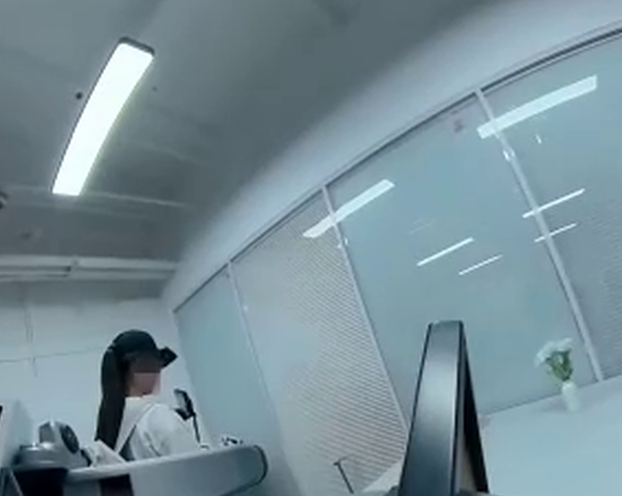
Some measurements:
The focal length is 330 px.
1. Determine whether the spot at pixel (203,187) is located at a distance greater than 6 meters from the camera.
no
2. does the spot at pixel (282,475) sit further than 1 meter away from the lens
yes
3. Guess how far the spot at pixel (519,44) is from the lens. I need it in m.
From where the picture was taken, the spot at pixel (519,44) is about 1.49 meters away.
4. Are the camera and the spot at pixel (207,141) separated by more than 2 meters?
yes
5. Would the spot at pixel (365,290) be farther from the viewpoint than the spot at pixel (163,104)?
no
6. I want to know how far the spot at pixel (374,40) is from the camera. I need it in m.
The camera sees the spot at pixel (374,40) at a depth of 2.14 meters.
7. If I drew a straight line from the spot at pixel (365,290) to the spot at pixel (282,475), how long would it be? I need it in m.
The distance separating the spot at pixel (365,290) and the spot at pixel (282,475) is roughly 1.61 meters.
